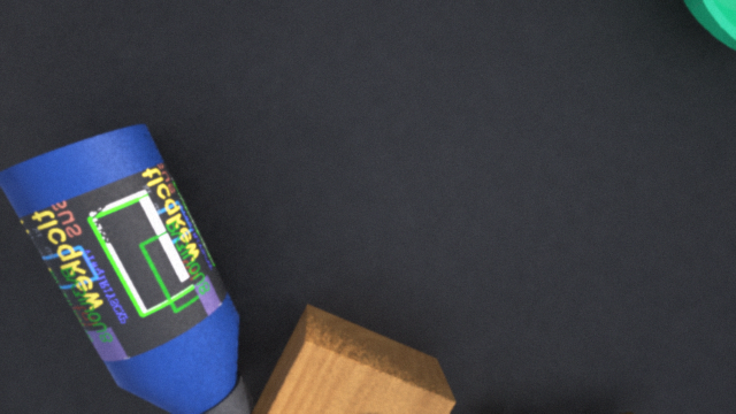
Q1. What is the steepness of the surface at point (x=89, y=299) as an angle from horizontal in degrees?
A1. 19

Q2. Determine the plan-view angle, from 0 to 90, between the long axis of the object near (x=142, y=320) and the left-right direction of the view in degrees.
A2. 70

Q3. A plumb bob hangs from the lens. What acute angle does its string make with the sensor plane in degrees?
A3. 76

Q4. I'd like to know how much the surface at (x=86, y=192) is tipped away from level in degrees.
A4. 21

